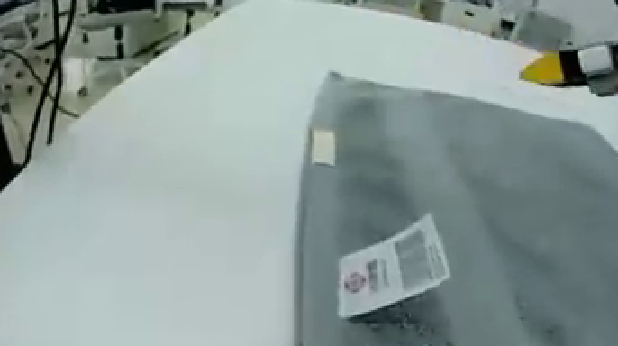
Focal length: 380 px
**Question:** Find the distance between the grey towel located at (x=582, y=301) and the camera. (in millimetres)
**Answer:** 168

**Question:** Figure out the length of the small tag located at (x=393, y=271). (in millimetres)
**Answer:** 48

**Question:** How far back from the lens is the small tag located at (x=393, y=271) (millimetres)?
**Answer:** 153

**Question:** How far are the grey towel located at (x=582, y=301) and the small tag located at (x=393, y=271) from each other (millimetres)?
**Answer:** 120

